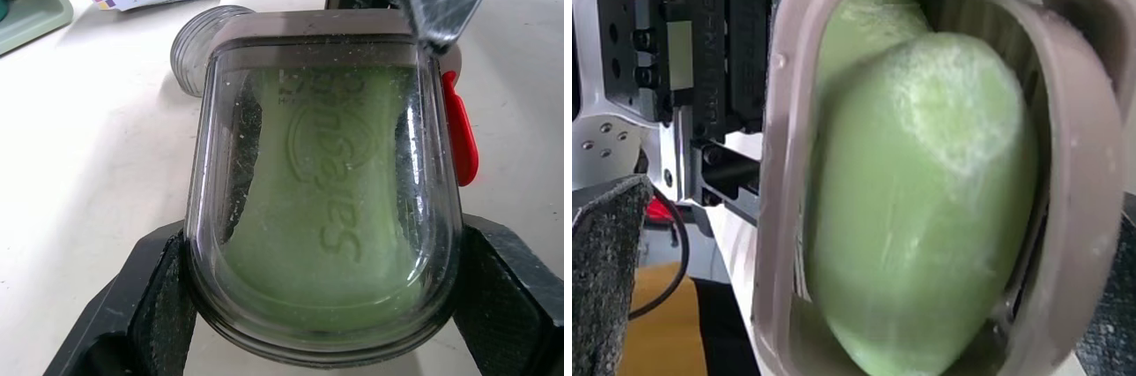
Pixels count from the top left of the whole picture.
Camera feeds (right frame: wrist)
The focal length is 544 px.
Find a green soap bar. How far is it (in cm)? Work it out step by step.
Position in the image: (922, 201)
Endpoints: (814, 194), (1027, 223)
Size in the image = sqrt((1027 - 814)^2 + (223 - 194)^2) = 215 px
Actual size ≈ 2.4 cm
Depth = focal length * actual size / size in the image = 544 * 2.4 / 215 = 6.1 cm
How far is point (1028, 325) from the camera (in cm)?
6.0
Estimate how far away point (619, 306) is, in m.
0.083
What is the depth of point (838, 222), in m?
0.065
